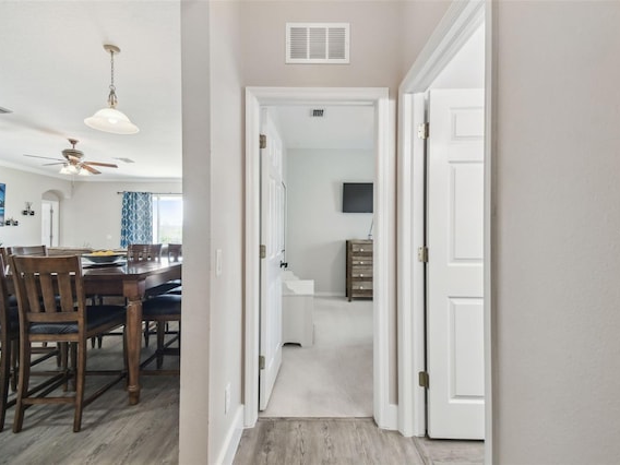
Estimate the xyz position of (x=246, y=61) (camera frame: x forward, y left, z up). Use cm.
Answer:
(177, 39, 105)

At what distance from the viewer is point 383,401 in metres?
1.72

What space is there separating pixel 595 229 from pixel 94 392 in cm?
285

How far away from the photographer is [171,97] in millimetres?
3202

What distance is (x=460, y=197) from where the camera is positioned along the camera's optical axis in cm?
161

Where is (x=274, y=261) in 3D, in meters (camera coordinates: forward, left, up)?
(2.17, 0.27, -0.22)

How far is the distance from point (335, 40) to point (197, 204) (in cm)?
137

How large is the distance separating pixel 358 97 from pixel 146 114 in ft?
10.3

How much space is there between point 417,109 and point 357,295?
144 inches

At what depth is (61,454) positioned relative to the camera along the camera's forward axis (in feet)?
5.00

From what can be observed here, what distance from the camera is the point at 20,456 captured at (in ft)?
4.95

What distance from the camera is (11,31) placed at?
6.85 feet

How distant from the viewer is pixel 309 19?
5.83 feet

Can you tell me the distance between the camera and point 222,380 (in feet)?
4.48

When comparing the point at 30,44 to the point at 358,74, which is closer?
the point at 358,74

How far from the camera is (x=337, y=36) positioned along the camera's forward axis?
177cm

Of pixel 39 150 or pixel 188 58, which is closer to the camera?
pixel 188 58

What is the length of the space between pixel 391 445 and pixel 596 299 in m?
1.46

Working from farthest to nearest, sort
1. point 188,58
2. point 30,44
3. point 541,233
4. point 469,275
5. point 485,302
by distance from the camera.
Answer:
point 30,44, point 469,275, point 188,58, point 485,302, point 541,233

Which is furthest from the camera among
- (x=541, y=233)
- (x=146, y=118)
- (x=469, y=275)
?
(x=146, y=118)

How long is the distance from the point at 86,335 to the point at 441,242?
216 cm

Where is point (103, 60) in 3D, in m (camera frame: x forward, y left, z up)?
(2.47, 1.77, 1.47)

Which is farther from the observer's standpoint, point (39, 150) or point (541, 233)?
point (39, 150)
